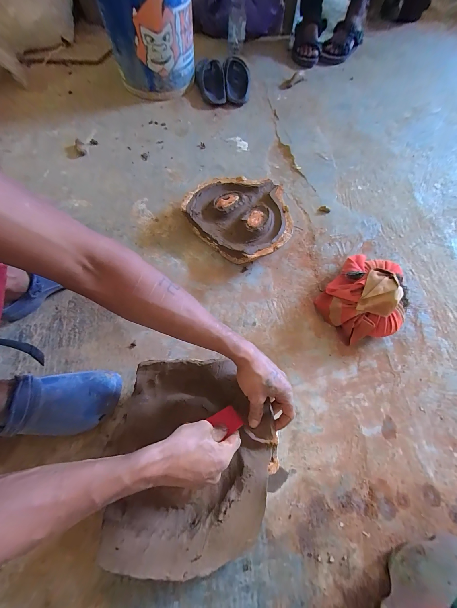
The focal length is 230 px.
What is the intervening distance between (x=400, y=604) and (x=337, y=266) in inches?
23.22

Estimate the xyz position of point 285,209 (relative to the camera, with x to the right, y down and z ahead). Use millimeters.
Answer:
(146, -245, 595)

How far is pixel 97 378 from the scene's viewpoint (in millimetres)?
435

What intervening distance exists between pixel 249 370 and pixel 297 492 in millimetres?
276

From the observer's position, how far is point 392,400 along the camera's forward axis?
48.5 centimetres

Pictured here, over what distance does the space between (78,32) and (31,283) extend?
1.30 meters

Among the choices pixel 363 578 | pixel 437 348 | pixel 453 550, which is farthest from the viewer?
pixel 437 348

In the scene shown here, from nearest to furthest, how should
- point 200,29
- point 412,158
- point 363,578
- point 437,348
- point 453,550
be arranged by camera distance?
1. point 453,550
2. point 363,578
3. point 437,348
4. point 412,158
5. point 200,29

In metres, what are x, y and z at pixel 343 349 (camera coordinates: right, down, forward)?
(0.260, 0.103, 0.522)

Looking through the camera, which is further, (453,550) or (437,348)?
(437,348)

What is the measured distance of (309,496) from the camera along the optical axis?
16.46 inches

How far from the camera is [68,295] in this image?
541mm

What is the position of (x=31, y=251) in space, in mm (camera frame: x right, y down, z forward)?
(-187, -50, 220)

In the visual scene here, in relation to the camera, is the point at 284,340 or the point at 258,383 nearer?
the point at 258,383

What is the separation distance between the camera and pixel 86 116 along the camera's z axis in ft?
2.57

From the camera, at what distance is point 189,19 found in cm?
70.7

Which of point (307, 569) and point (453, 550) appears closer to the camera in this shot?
point (453, 550)

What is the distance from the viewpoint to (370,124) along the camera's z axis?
2.541 ft

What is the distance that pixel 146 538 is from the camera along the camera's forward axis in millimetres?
336

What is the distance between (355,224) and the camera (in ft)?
2.12

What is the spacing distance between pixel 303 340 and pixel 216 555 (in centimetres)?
39.3

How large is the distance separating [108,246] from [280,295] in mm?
401

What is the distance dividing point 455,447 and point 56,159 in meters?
1.26
